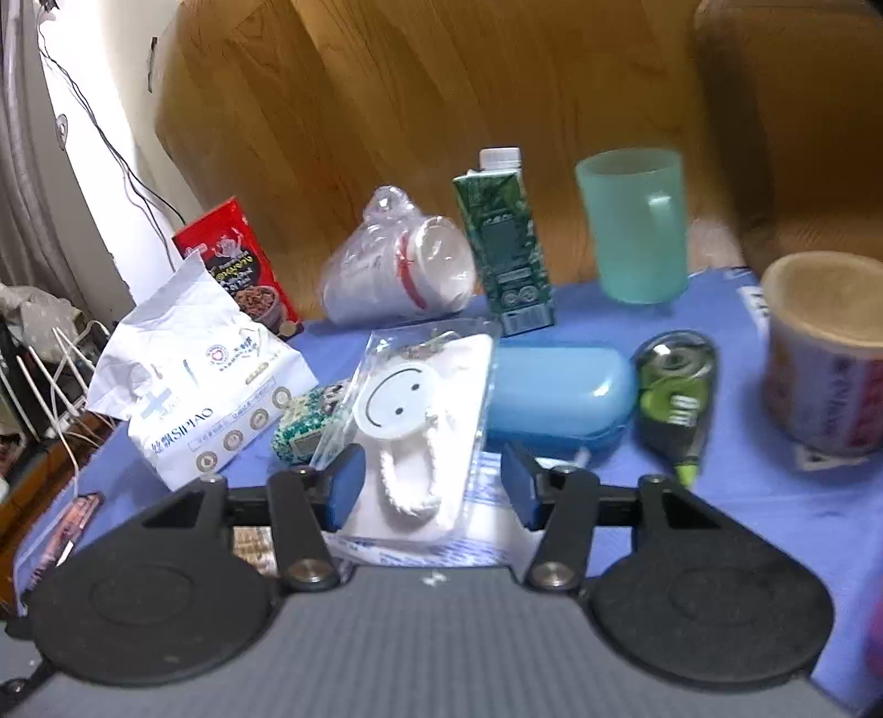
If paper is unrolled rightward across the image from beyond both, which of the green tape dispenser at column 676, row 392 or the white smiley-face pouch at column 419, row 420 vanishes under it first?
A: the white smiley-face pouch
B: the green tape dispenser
A
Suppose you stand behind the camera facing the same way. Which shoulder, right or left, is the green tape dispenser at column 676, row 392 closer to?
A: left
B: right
B
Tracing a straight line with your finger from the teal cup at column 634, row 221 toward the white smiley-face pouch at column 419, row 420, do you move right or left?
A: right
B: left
B
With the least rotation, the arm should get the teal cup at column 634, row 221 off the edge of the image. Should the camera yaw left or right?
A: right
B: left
B
